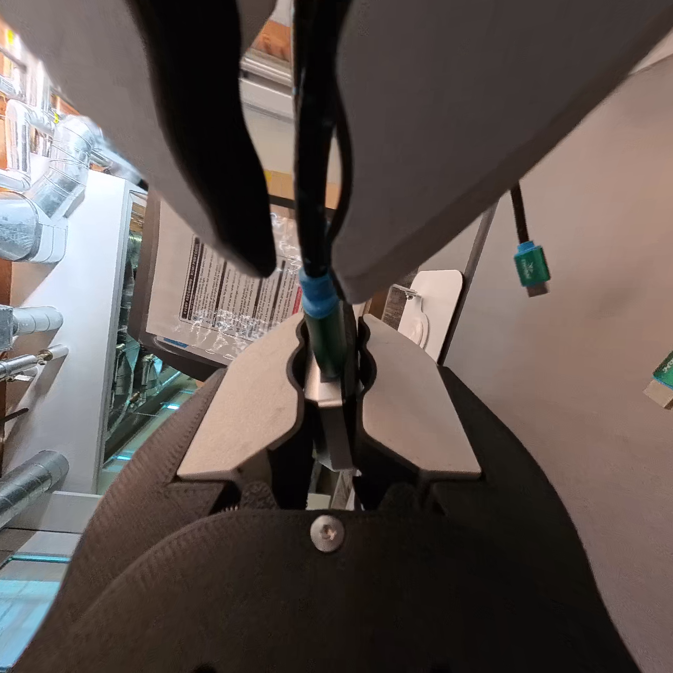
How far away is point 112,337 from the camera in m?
2.542

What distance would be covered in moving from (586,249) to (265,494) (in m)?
0.296

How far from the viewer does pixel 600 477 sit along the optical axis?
0.186m

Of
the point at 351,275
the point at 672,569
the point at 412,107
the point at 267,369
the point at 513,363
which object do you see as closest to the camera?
the point at 412,107

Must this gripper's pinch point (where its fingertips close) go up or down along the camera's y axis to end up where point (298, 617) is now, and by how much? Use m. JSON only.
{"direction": "down", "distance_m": 0.048}

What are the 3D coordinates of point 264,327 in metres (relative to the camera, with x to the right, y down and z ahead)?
(-0.102, -0.013, 0.401)

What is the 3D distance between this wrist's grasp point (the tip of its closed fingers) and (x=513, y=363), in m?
0.218

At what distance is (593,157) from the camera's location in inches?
9.52

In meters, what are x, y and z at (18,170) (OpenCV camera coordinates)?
(-2.093, -1.095, 1.860)

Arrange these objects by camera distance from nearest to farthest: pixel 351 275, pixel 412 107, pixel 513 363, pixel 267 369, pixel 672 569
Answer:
pixel 412 107, pixel 351 275, pixel 267 369, pixel 672 569, pixel 513 363

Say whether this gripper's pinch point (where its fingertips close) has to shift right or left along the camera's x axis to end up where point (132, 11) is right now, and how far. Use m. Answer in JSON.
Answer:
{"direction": "left", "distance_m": 0.020}

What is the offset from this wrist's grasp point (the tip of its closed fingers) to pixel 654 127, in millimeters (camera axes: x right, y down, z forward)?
(227, -141, 57)

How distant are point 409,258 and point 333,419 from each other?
58 millimetres

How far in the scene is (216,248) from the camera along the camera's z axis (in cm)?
5.3

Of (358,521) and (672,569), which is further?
(672,569)

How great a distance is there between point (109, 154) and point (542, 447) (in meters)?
3.269

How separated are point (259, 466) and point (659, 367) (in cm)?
22.3

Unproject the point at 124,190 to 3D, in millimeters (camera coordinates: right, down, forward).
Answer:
(-1719, -1184, 2290)

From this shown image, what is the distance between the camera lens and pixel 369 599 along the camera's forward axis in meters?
0.042

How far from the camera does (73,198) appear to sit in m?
2.168

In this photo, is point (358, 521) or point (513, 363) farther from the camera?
point (513, 363)

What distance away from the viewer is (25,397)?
2.499m

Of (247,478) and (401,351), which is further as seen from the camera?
(401,351)

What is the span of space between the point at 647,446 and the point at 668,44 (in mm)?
270

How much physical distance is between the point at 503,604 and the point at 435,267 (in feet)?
1.572

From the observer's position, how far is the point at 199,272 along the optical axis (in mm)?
405

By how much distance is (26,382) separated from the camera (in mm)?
2477
